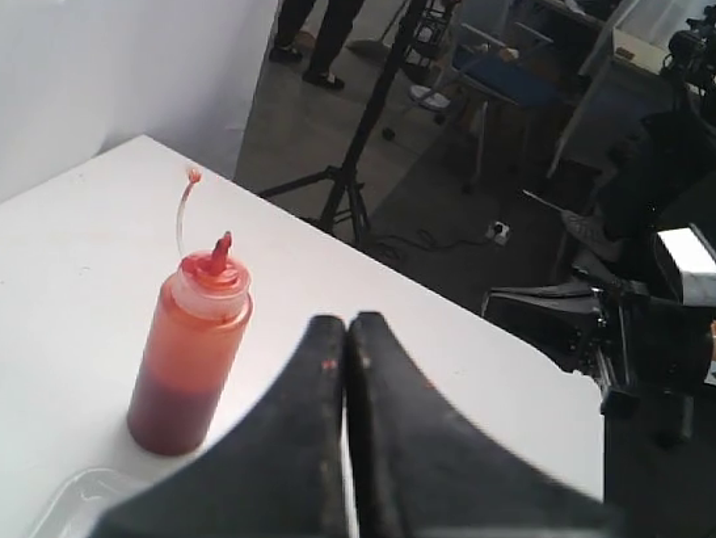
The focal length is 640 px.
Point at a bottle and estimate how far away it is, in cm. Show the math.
Location: (188, 348)
Edge pixels: (151, 328), (232, 358)
Apparent size = sqrt((232 - 151)^2 + (358 - 328)^2) = 86 px
True size: about 6.4 cm
Distance from the camera = focal length * true size / apparent size = 640 * 6.4 / 86 = 47.6 cm
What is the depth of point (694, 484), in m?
2.035
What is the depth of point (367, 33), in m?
4.132
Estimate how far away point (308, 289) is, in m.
0.767
